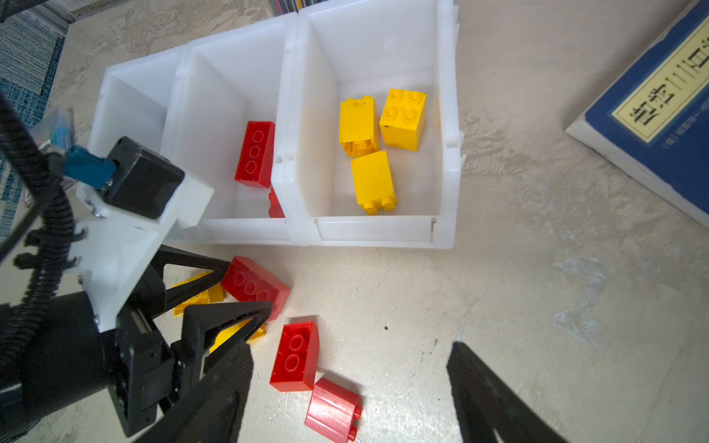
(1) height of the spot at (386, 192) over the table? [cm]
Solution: 3.6
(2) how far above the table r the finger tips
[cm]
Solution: 13.6
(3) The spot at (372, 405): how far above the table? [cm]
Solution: 0.0
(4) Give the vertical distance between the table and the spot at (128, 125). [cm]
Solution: 5.5
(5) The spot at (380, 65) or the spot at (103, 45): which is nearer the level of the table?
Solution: spot at (103, 45)
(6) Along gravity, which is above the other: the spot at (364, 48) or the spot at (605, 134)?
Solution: spot at (364, 48)
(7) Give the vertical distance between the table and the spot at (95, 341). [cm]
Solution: 13.4
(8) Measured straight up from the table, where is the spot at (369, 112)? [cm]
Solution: 3.7
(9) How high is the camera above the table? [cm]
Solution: 23.3
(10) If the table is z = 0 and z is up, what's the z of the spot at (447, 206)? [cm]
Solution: 5.8
